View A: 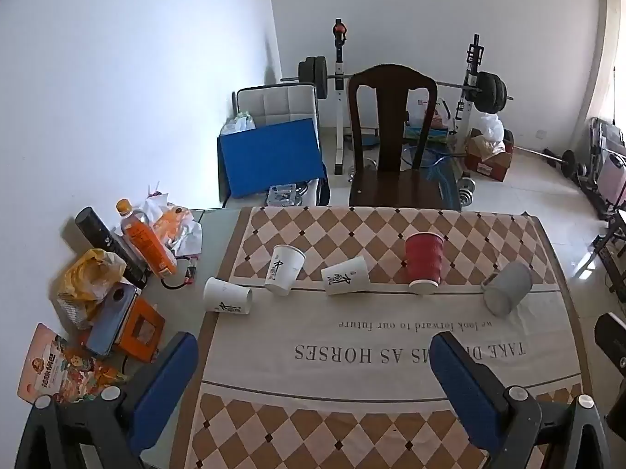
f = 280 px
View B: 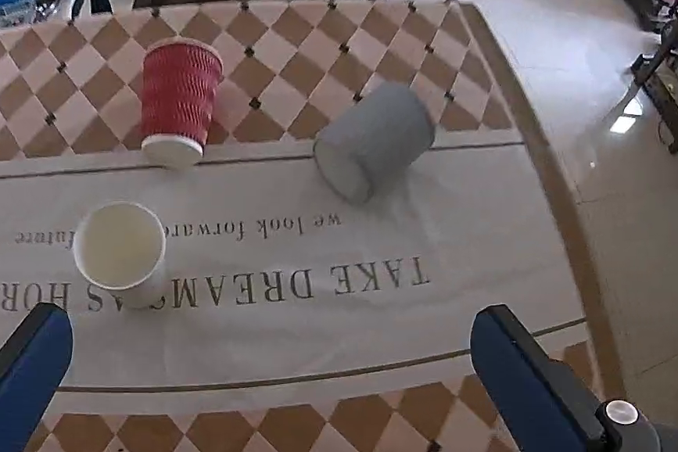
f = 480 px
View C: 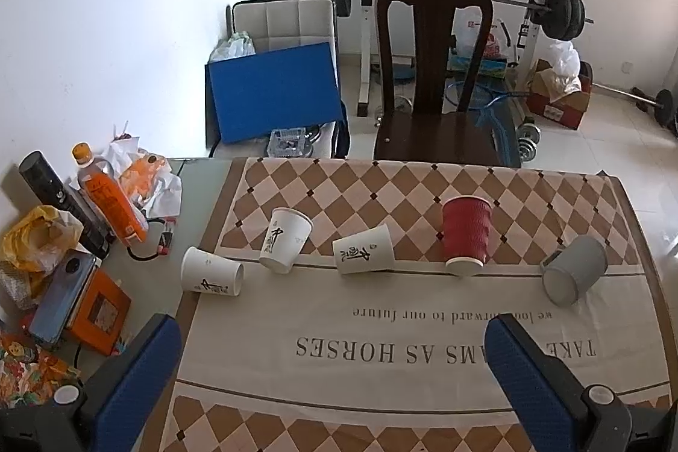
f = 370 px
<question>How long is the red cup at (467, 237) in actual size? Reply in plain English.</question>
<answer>It comes to about 12.6 cm.</answer>
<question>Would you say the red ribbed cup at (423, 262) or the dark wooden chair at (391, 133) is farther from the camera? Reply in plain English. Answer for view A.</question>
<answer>The dark wooden chair, by depth.</answer>
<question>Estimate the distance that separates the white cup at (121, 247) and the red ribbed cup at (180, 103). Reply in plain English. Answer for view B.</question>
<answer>About 14.9 cm.</answer>
